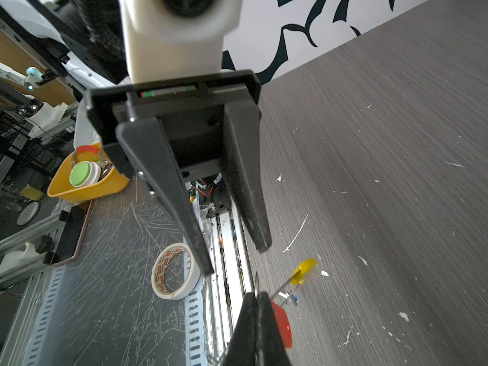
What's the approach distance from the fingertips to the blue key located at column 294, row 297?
Roughly 14.8 centimeters.
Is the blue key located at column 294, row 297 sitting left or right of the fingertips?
Right, judging by the image.
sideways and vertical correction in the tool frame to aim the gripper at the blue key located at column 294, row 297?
Move 6.3 centimeters to the right and 20.1 centimeters down.
